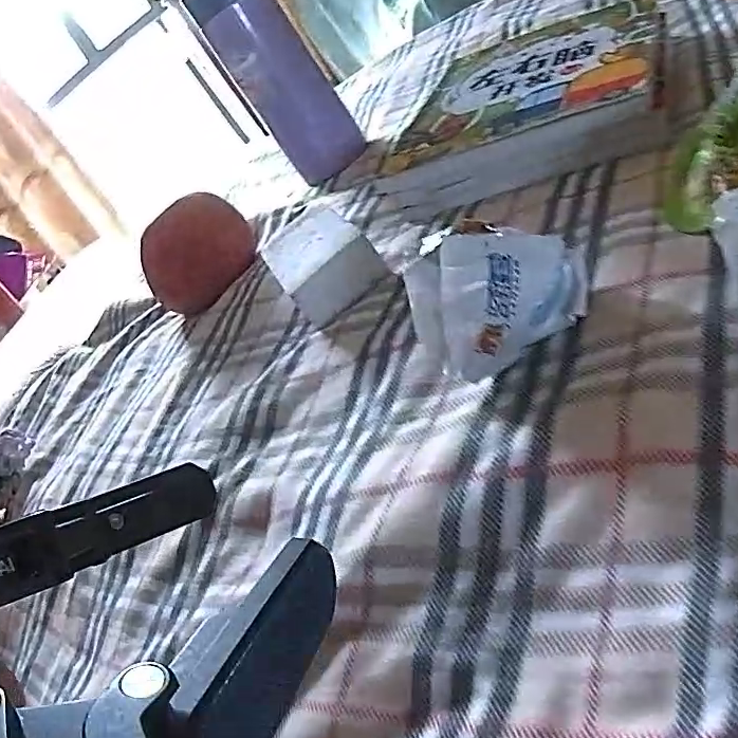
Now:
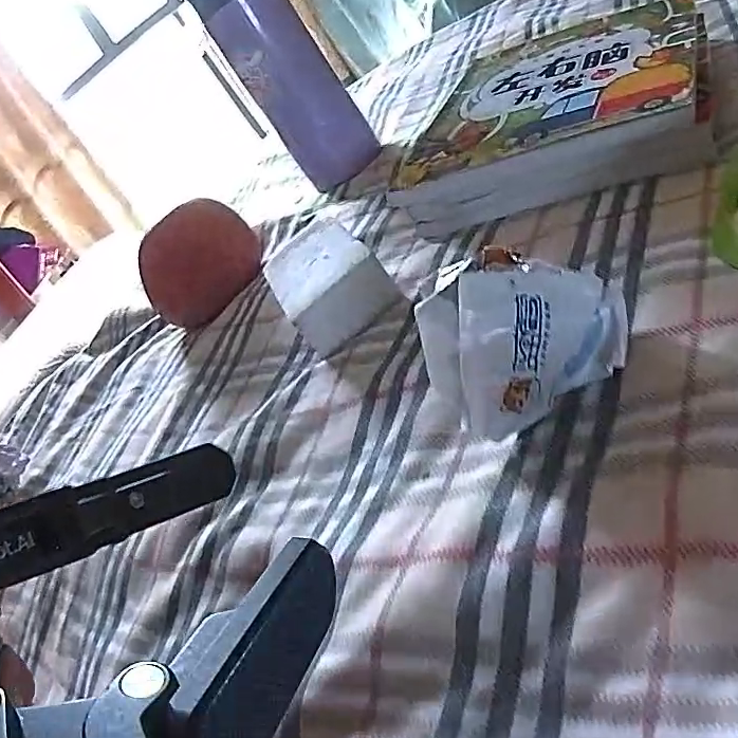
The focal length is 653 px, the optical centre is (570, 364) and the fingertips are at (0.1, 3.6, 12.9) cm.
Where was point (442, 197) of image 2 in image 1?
[425, 183]
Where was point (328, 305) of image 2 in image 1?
[322, 281]
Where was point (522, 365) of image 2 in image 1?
[495, 312]
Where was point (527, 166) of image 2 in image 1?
[501, 153]
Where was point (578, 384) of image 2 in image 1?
[544, 334]
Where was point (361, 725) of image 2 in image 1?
[354, 634]
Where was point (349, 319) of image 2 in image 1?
[342, 293]
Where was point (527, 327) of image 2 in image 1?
[499, 280]
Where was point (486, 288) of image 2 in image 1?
[464, 248]
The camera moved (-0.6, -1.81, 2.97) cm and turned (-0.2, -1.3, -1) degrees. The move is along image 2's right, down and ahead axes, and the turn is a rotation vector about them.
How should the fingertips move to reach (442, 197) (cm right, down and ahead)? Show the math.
In image 1: (425, 183)
Lens distortion: too large to triangulate
Estimated depth ≈ 30.9 cm
Right of the camera ≈ -6.3 cm
Down from the camera ≈ -8.2 cm
From the fingertips = (right, down, depth) - fingertips = (-6.3, -8.2, 30.9) - (0.1, 3.6, 12.9) = (-6.4, -11.8, 18.0) cm
Between the fingers? no
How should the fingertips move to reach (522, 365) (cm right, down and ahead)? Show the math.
In image 1: (495, 312)
Lens distortion: small
Corrected for the turn = (495, 312) rotated by (0.2, 1.3, 1) degrees = (511, 309)
Shift in y = 309 - 365 = -56 px
Pixels from centre = 309 - 364 = -55 px
Depth = (focal length * move down - pixels from centre * move ahead) / shift = (653 * (-1.81) - (-55) * 2.97) / (-56) = (-1181.93 - (-163.35)) / (-56) = -1018.58 / (-56) = 18.2 cm
Right of the camera = (x - centre x) * depth / focal length = (522 - 570) * 18.2 / 653 = -1.3 cm
Down from the camera = (y - centre y) * depth / focal length = (365 - 364) * 18.2 / 653 = 0.0 cm
From the fingertips = (right, down, depth) - fingertips = (-1.3, 0.0, 18.2) - (0.1, 3.6, 12.9) = (-1.4, -3.6, 5.3) cm
Between the fingers? no
